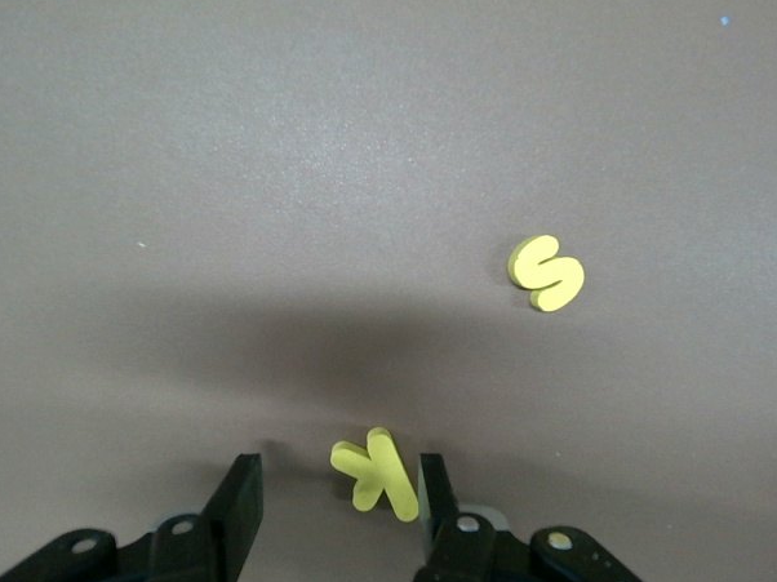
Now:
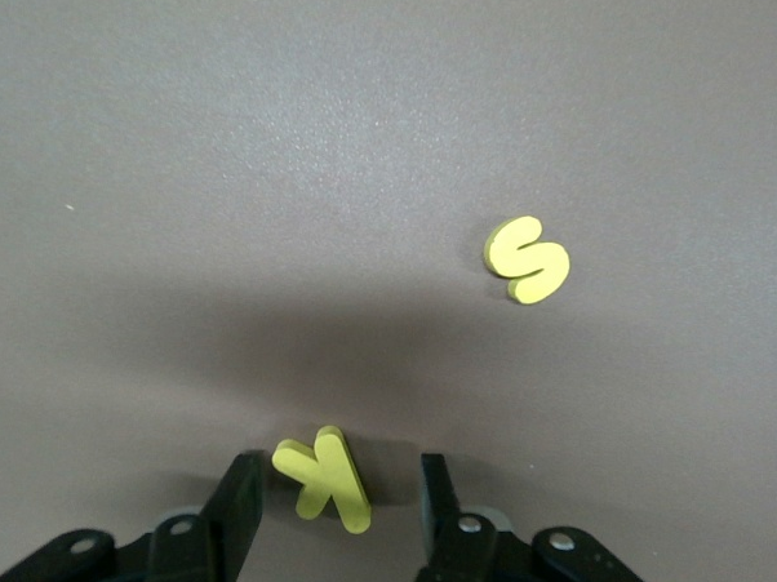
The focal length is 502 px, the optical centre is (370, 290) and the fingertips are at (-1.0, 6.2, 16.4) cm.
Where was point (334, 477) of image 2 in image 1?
[386, 472]
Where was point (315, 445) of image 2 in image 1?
[367, 445]
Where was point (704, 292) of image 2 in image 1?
[701, 293]
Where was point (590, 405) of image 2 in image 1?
[606, 398]
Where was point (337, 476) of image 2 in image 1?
[389, 472]
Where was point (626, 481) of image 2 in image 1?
[641, 464]
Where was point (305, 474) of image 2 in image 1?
[359, 470]
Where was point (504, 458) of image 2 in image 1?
[532, 448]
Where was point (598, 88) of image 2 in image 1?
[601, 117]
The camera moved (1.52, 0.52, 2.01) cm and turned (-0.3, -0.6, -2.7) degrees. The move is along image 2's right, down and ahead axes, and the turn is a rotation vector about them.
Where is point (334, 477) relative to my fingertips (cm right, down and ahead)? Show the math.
Match in image 1: (386, 472)
Lens distortion: small
Corrected for the turn = (386, 472) rotated by (0.3, 0.6, 2.7) degrees = (383, 470)
Shift in x = 383 - 334 = 49 px
Pixels from centre = 383 - 370 = 13 px
Depth = (focal length * move right - pixels from centre * move ahead) / shift = (502 * 1.52 - 13 * 2.01) / 49 = (763.04 - 26.13) / 49 = 736.91 / 49 = 15.0 cm
Right of the camera = (x - centre x) * depth / focal length = (334 - 370) * 15.0 / 502 = -1.1 cm
Down from the camera = (y - centre y) * depth / focal length = (477 - 290) * 15.0 / 502 = 5.6 cm
Offset = (right, down, depth) - fingertips = (-1.1, 5.6, 15.0) - (-1.0, 6.2, 16.4) = (-0.1, -0.6, -1.4) cm
Would closing now pinch that exact spot? yes
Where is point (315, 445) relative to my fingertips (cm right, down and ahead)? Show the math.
Match in image 1: (367, 445)
Lens distortion: small
Corrected for the turn = (367, 445) rotated by (0.3, 0.6, 2.7) degrees = (365, 442)
Shift in x = 365 - 315 = 50 px
Pixels from centre = 365 - 370 = -5 px
Depth = (focal length * move right - pixels from centre * move ahead) / shift = (502 * 1.52 - (-5) * 2.01) / 50 = (763.04 - (-10.05)) / 50 = 773.09 / 50 = 15.5 cm
Right of the camera = (x - centre x) * depth / focal length = (315 - 370) * 15.5 / 502 = -1.7 cm
Down from the camera = (y - centre y) * depth / focal length = (445 - 290) * 15.5 / 502 = 4.8 cm
Offset = (right, down, depth) - fingertips = (-1.7, 4.8, 15.5) - (-1.0, 6.2, 16.4) = (-0.7, -1.4, -0.9) cm
Would closing now pinch that exact spot? maybe
